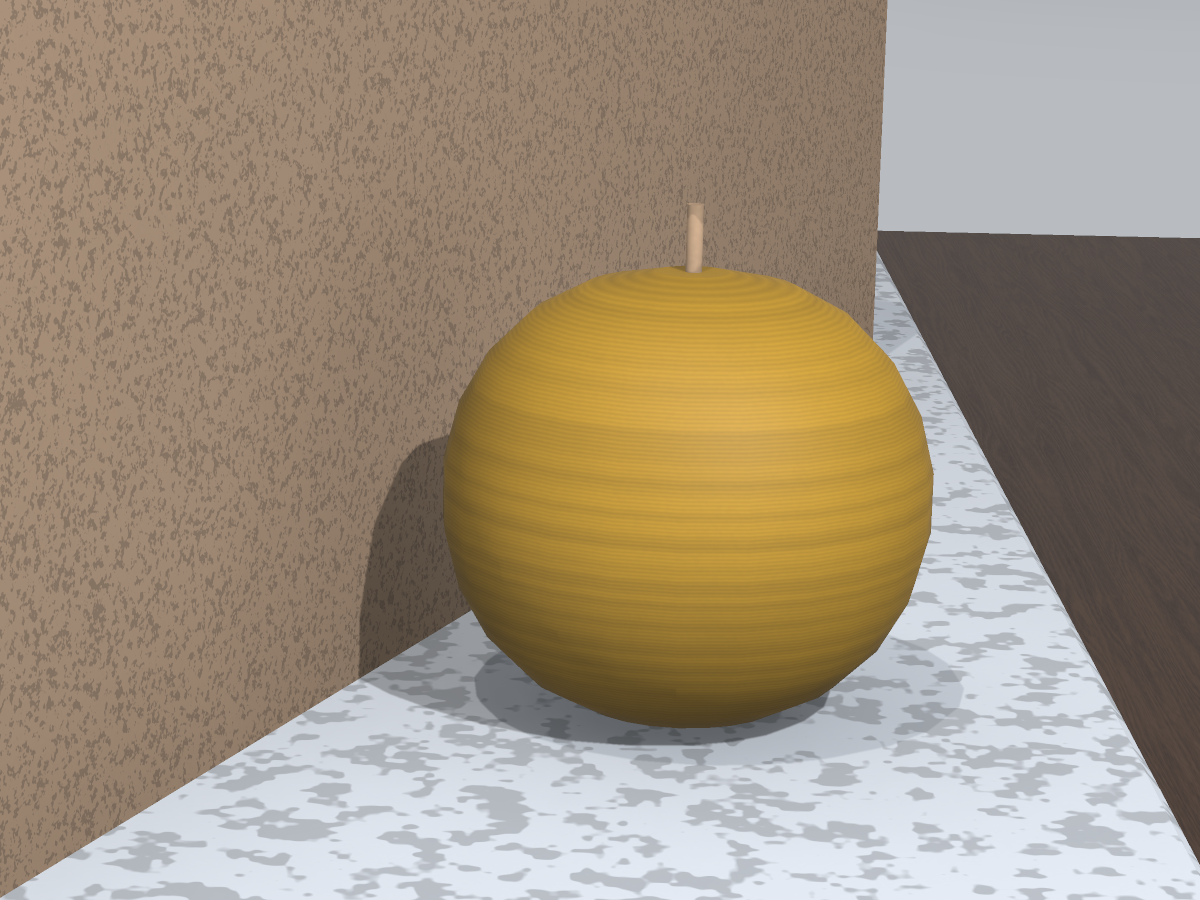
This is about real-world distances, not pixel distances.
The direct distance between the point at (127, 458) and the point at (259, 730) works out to 0.06 meters.
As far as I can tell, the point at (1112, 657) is 2.82 meters from the camera.
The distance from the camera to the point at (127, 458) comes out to 0.42 meters.
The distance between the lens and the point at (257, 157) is 0.45 meters.
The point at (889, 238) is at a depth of 5.17 meters.
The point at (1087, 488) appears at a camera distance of 3.46 meters.
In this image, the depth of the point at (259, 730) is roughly 0.47 meters.
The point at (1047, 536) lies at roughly 3.25 meters from the camera.
